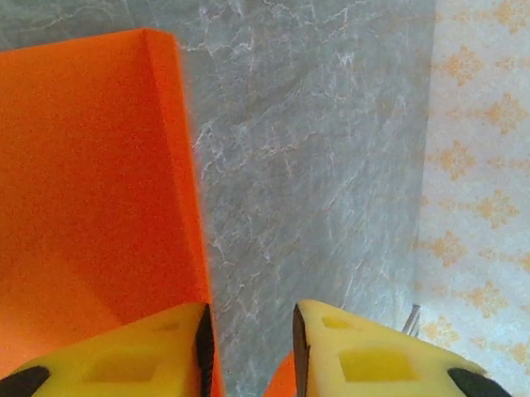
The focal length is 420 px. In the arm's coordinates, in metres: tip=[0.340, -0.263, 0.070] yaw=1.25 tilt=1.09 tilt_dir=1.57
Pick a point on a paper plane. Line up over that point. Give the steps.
Paper plane: at (277, 396)
Where the gripper would land: (87, 275)
Error right in the picture ≈ 0.120 m
Error up in the picture ≈ -0.122 m
Picture right, in the arm's axes = (cos(yaw), sin(yaw)) = (cos(1.25), sin(1.25)) = (0.315, 0.949)
Picture up, in the arm's axes = (-sin(yaw), cos(yaw)) = (-0.949, 0.315)
Move = error right * picture right + error up * picture up = 0.120 * (0.315, 0.949) + (-0.122) * (-0.949, 0.315) = (0.154, 0.075) m
New position = tip + move = (0.340, -0.263) + (0.154, 0.075) = (0.494, -0.188) m
Length of the move = sqrt(0.154^2 + 0.075^2) = 0.171 m
Lined up already (within 0.02 m)? 0.171 >= 0.02, so no
